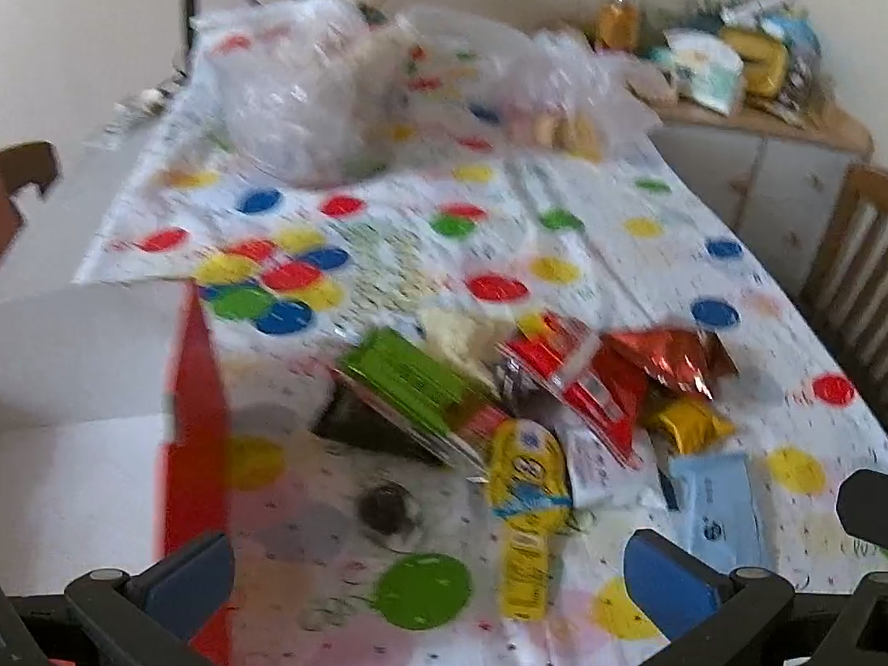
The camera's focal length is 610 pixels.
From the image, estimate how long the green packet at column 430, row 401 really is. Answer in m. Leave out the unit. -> 0.098
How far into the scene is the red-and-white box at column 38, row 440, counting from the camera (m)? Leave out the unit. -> 0.356
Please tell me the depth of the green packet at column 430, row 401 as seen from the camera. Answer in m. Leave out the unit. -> 0.356
